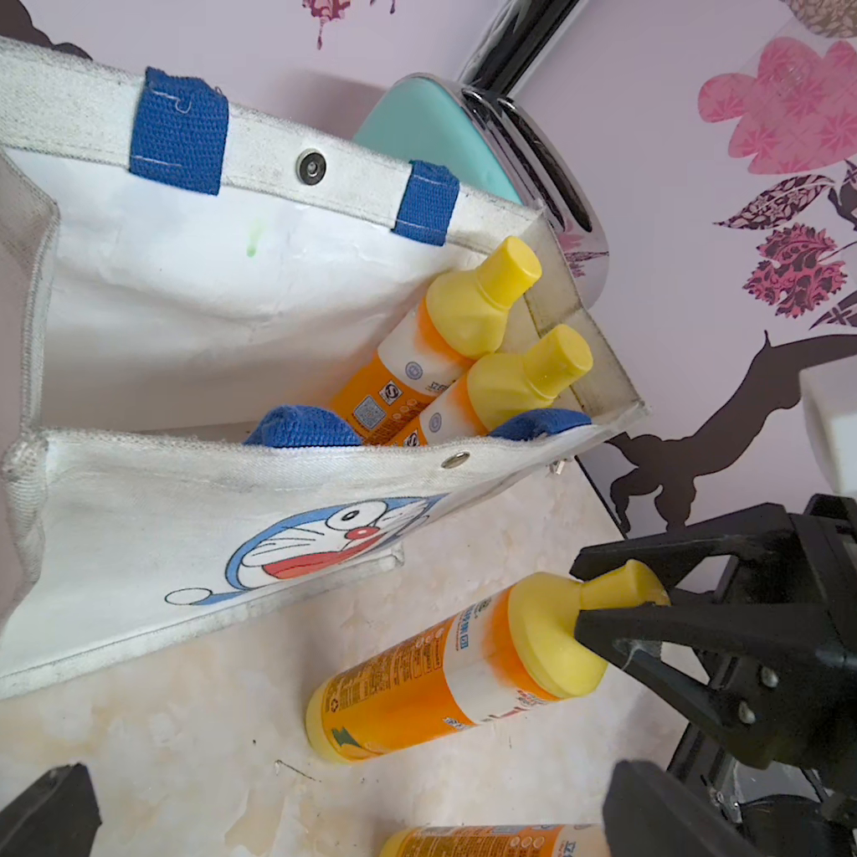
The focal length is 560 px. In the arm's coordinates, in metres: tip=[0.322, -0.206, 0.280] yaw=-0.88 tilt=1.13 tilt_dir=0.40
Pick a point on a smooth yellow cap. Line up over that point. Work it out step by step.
Smooth yellow cap: pixel (510, 269)
Going straight down, the gripper lands at: (81, 850)
Error right in the image ≈ 0.122 m
Error up in the image ≈ 0.245 m
Image right, in the arm's axes = (cos(yaw), sin(yaw)) = (cos(-0.88), sin(-0.88)) = (0.637, -0.771)
Image up, in the arm's axes = (-sin(yaw), cos(yaw)) = (0.771, 0.637)
Move = error right × image right + error up × image up = 0.122 × (0.637, -0.771) + 0.245 × (0.771, 0.637) = (0.267, 0.062) m
Target = tip + move = (0.322, -0.206) + (0.267, 0.062) = (0.589, -0.144) m
Distance to move = √(0.267² + 0.062²) = 0.274 m
Lined up already (within 0.02 m)? 0.274 ≥ 0.02, so no
